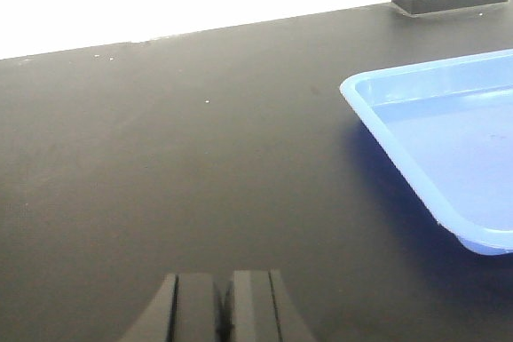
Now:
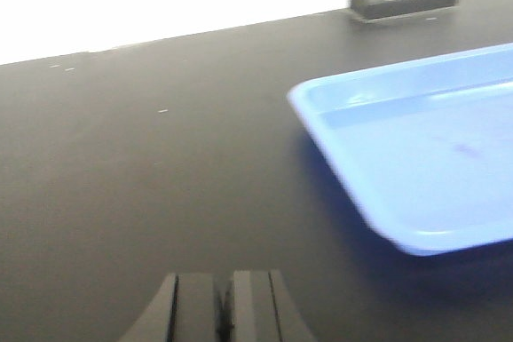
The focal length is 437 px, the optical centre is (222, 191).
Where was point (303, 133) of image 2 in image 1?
[356, 126]
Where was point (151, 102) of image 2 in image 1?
[195, 93]
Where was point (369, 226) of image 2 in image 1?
[429, 222]
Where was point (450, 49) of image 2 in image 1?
[503, 45]
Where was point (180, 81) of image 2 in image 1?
[223, 72]
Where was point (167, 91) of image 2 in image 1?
[210, 82]
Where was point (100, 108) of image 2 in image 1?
[145, 98]
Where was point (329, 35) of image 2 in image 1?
[375, 29]
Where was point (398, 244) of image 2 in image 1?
[459, 241]
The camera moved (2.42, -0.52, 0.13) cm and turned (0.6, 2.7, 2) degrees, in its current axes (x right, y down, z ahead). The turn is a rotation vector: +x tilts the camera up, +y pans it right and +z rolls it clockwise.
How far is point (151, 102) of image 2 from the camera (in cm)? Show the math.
In image 1: (195, 93)
Lens distortion: small
Corrected for the turn = (195, 93) rotated by (-0.6, -2.7, -2) degrees = (171, 99)
Parallax in x = 171 - 151 = 20 px
Pixels from centre = 171 - 222 = -51 px
Depth = (focal length * move right - pixels from centre * move ahead) / parallax = (437 * 2.42 - (-51) * 0.13) / 20 = (1057.54 - (-6.63)) / 20 = 1064.17 / 20 = 53.2 cm
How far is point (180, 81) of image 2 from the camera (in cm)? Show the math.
In image 1: (223, 72)
Lens distortion: small
Corrected for the turn = (223, 72) rotated by (-0.6, -2.7, -2) degrees = (198, 77)
Parallax in x = 198 - 180 = 18 px
Pixels from centre = 198 - 222 = -24 px
Depth = (focal length * move right - pixels from centre * move ahead) / parallax = (437 * 2.42 - (-24) * 0.13) / 18 = (1057.54 - (-3.12)) / 18 = 1060.66 / 18 = 58.9 cm
